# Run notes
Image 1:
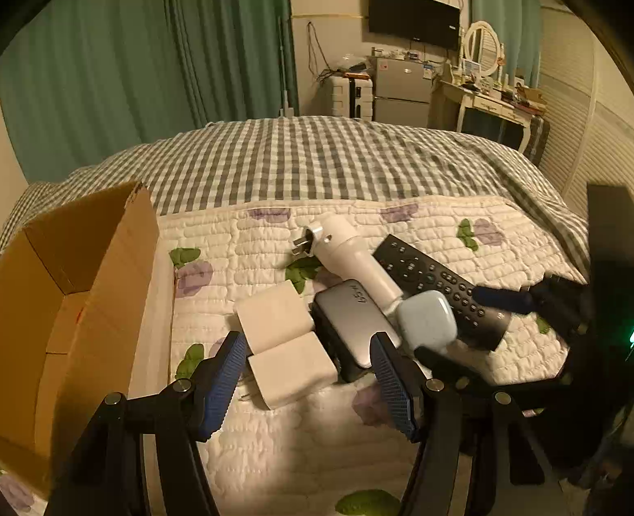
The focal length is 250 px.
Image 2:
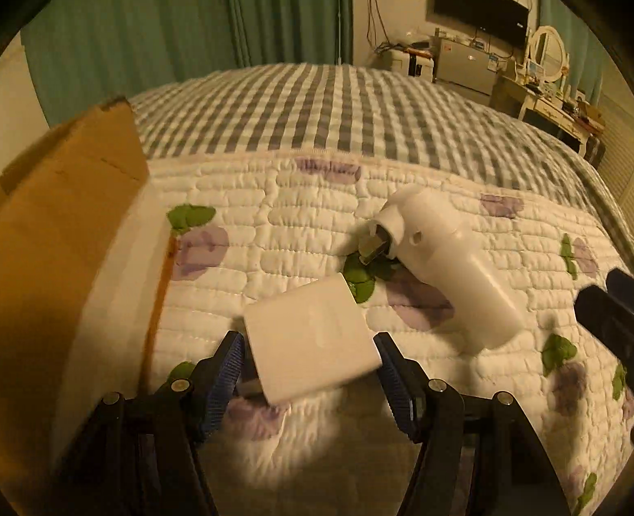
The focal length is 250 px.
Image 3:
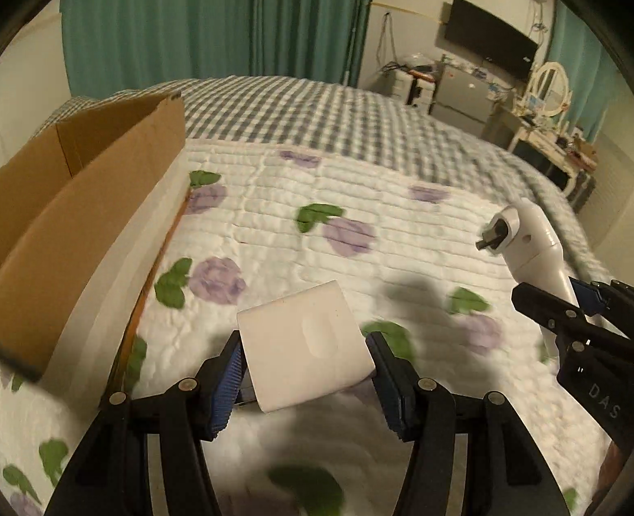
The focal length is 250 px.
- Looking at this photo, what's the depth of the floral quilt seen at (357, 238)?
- 206 mm
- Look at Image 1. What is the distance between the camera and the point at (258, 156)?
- 309 mm
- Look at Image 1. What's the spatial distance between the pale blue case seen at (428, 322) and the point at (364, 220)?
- 125 mm
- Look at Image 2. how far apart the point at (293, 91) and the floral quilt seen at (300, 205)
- 158 mm
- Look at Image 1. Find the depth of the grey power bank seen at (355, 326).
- 164 mm
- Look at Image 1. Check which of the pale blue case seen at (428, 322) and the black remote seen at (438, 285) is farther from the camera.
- the black remote
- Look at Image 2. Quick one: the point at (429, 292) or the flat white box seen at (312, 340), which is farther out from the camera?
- the point at (429, 292)
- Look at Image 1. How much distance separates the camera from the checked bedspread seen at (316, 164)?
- 303 mm
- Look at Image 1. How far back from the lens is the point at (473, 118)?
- 1507 mm
